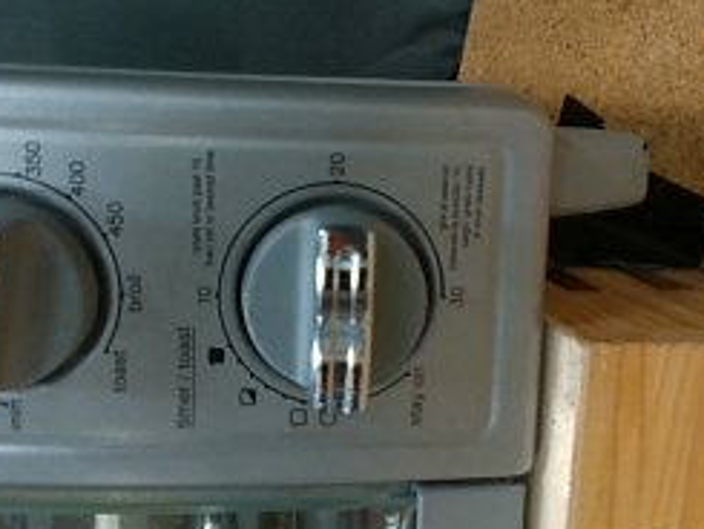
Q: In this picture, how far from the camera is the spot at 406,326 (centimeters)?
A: 16.5 cm
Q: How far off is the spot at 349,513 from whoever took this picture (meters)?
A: 0.186 m
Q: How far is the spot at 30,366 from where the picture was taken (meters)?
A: 0.159 m
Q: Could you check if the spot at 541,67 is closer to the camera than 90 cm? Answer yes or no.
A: Yes
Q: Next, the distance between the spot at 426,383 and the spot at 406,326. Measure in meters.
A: 0.016 m
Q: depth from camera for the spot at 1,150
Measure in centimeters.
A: 15.7 cm
